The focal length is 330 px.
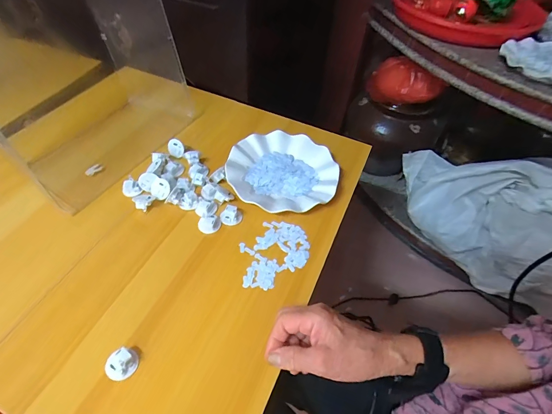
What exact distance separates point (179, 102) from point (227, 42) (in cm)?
14.9

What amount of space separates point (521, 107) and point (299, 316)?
0.647 metres

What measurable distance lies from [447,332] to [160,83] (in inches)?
39.43

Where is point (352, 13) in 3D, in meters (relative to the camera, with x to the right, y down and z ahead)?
(0.222, -0.556, 0.950)

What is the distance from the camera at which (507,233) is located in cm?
83.1

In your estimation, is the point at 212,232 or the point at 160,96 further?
the point at 160,96

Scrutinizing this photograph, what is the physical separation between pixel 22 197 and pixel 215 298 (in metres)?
0.343

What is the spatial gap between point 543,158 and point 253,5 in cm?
95.3

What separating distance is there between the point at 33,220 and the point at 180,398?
1.104ft

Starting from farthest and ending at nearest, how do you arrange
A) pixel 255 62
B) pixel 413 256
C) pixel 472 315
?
pixel 255 62 → pixel 413 256 → pixel 472 315

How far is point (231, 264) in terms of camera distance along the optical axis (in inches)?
18.09

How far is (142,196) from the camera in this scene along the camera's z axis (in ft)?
1.642

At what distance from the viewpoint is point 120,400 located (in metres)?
0.341

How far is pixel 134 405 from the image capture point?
0.342m

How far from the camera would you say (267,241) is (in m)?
0.479

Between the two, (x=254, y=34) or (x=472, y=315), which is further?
(x=254, y=34)

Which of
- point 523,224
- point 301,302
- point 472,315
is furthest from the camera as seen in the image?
point 472,315

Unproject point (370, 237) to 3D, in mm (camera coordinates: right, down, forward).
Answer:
(328, 106, 1144)

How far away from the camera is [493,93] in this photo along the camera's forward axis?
69.3cm

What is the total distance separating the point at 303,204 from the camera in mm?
520

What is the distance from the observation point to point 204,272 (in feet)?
1.478

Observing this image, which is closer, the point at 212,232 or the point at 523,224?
the point at 212,232

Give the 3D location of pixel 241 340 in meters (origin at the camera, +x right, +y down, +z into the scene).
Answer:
(-0.044, 0.168, 0.416)
